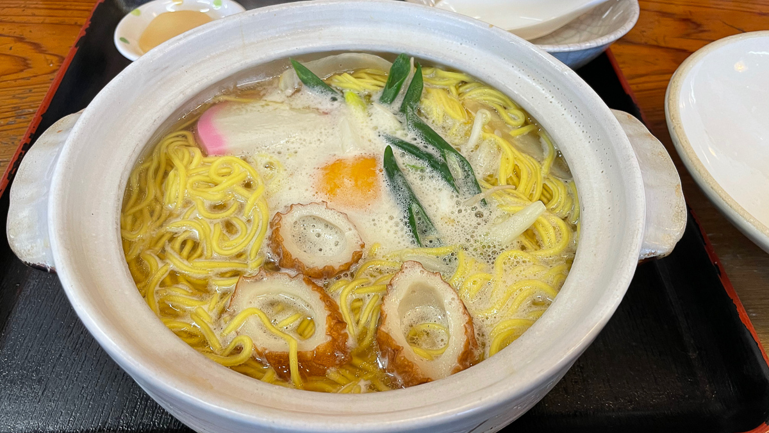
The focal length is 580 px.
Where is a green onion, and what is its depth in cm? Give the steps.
Position in the image: (436, 140)
Edge pixels: (407, 89), (484, 203)
Span in pixels = √((484 − 407)² + (203 − 89)²) = 138 px
Physical span ≈ 5.9 cm
Depth = focal length × physical span / span in pixels = 580 × 5.9 / 138 = 24.8 cm
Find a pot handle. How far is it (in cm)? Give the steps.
Position in the image: (36, 197)
Edge pixels: (24, 262), (62, 117)
Span in pixels = √((62 − 24)² + (262 − 117)²) = 150 px
Physical span ≈ 5.0 cm
Depth = focal length × physical span / span in pixels = 580 × 5.0 / 150 = 19.3 cm
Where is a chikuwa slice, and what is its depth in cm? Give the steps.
Position in the image: (424, 328)
Edge pixels: (407, 261), (438, 378)
Span in pixels = √((438 − 407)² + (378 − 261)²) = 121 px
Physical span ≈ 4.1 cm
Depth = focal length × physical span / span in pixels = 580 × 4.1 / 121 = 19.7 cm
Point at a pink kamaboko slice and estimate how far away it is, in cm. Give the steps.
Position in the image: (254, 126)
Edge pixels: (196, 131), (327, 118)
Span in pixels = √((327 − 196)² + (131 − 118)²) = 132 px
Physical span ≈ 5.7 cm
Depth = focal length × physical span / span in pixels = 580 × 5.7 / 132 = 25.0 cm
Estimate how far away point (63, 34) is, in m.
0.354
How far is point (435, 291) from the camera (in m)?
0.201
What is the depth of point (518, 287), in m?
0.212
